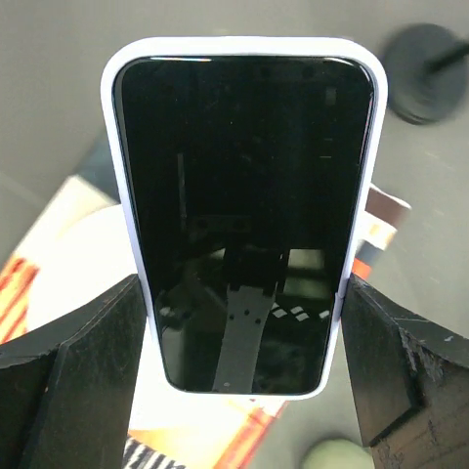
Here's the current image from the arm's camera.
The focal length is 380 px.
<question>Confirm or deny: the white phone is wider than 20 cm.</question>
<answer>no</answer>
